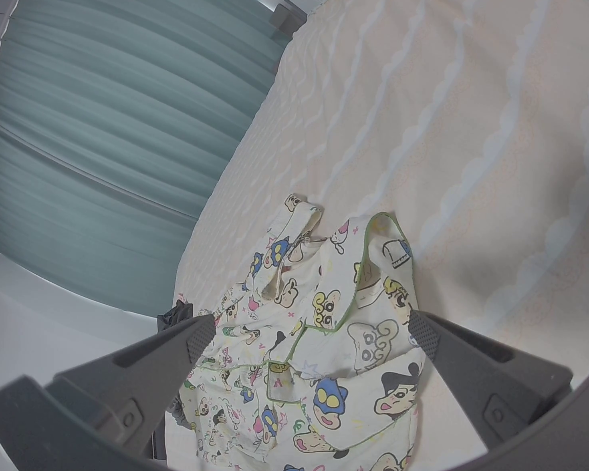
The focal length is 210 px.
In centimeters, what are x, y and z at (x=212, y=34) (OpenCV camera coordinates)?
(-56.6, -129.5, 93.7)

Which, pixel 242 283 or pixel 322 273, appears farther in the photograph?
pixel 242 283

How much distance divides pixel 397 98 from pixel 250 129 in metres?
0.970

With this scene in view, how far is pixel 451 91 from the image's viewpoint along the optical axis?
135 millimetres

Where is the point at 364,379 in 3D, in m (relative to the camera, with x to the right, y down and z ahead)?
(0.049, 0.106, 0.132)

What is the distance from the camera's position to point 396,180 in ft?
0.625

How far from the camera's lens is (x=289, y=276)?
258mm

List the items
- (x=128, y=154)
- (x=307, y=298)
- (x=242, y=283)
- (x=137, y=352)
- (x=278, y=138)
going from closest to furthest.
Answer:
(x=137, y=352)
(x=307, y=298)
(x=242, y=283)
(x=278, y=138)
(x=128, y=154)

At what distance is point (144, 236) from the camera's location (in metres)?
1.684

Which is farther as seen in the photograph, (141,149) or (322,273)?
(141,149)

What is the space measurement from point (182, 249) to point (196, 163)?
885 mm

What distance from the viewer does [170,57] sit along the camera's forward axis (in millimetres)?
948

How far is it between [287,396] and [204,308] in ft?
1.592

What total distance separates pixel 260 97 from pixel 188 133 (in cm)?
58.8

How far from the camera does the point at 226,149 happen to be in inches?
57.73

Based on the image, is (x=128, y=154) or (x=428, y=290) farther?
(x=128, y=154)

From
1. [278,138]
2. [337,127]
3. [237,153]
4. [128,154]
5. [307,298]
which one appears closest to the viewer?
[307,298]

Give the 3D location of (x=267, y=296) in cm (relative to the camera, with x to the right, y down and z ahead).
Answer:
(-3.7, 8.4, 28.1)

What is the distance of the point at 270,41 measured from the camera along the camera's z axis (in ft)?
3.521

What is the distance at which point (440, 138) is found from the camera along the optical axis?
14.9cm

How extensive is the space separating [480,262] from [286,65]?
0.702 meters

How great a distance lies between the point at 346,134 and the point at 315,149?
0.229ft

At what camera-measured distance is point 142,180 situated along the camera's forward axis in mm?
1387
